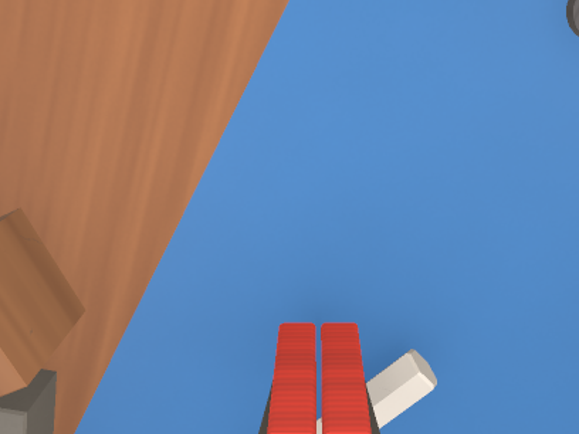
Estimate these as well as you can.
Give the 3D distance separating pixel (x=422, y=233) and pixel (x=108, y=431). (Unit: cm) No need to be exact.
8cm
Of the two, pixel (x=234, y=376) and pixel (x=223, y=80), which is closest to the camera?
pixel (x=223, y=80)
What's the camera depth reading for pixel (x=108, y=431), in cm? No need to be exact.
13cm
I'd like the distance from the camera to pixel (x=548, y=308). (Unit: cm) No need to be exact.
11cm
